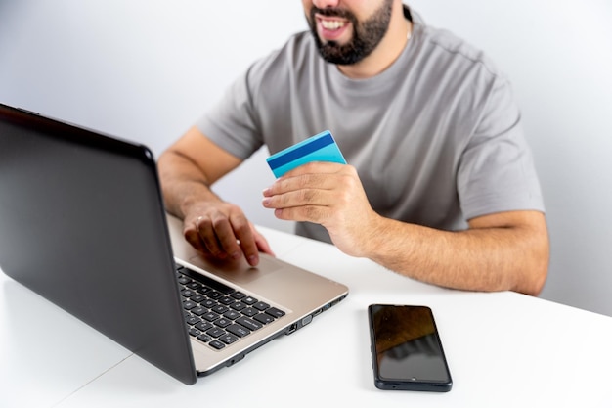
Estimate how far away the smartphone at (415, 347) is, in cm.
73.0
